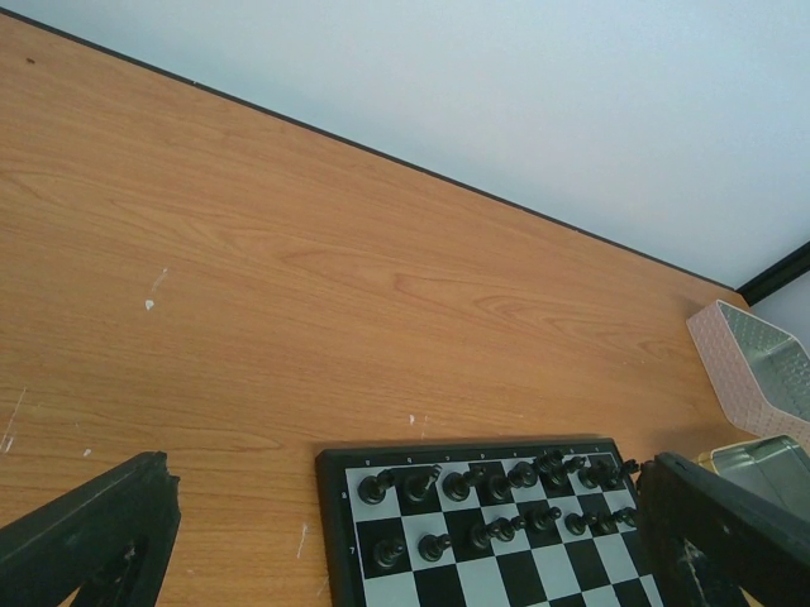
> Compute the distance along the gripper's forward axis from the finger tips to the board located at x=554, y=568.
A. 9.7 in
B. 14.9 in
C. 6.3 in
C.
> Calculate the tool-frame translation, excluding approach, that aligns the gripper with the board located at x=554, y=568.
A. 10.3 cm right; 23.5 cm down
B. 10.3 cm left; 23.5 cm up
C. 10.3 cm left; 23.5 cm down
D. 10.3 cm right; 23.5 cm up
A.
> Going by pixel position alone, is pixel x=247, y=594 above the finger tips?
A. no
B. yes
A.
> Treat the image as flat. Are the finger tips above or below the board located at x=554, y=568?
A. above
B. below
A.
